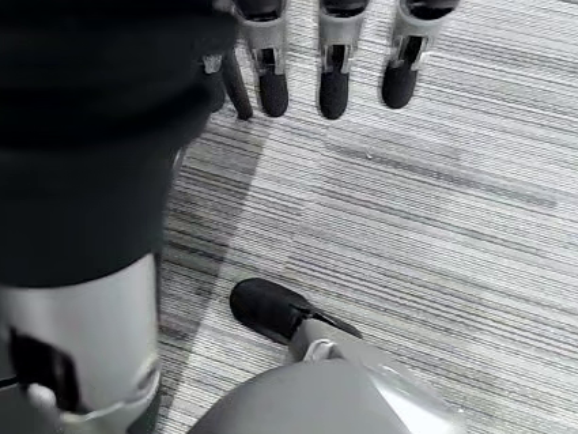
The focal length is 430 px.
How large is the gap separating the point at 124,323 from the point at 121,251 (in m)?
0.017

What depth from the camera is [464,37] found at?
2.087 ft

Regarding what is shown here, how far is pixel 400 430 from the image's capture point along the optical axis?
161 millimetres

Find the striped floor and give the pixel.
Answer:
(537, 218)

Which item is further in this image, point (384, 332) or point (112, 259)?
point (384, 332)

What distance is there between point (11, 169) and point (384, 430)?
5.67 inches

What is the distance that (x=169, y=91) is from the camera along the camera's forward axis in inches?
2.62

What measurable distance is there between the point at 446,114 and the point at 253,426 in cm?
57.5

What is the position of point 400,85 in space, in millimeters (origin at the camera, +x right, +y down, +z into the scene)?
(50, -59, 191)

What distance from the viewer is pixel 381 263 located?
57.3cm

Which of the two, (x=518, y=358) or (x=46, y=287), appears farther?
(x=518, y=358)

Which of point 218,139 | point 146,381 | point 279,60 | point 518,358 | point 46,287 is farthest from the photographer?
point 218,139

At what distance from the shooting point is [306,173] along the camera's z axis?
615mm

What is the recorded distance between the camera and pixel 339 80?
172 mm

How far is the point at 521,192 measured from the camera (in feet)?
1.886

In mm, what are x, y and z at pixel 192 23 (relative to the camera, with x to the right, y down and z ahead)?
(-14, -28, 63)

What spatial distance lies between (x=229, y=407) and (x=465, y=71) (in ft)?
2.030

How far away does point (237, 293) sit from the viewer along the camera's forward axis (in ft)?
1.862
